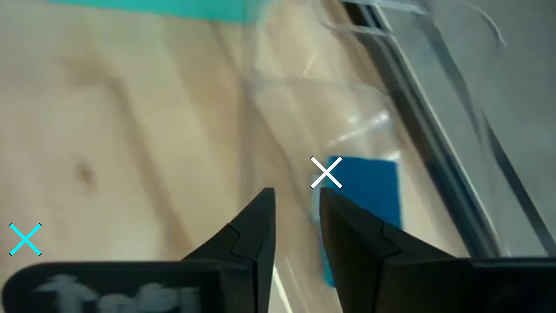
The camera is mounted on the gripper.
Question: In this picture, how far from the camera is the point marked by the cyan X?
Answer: roughly 19.6 cm

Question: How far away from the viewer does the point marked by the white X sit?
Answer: roughly 25.4 cm

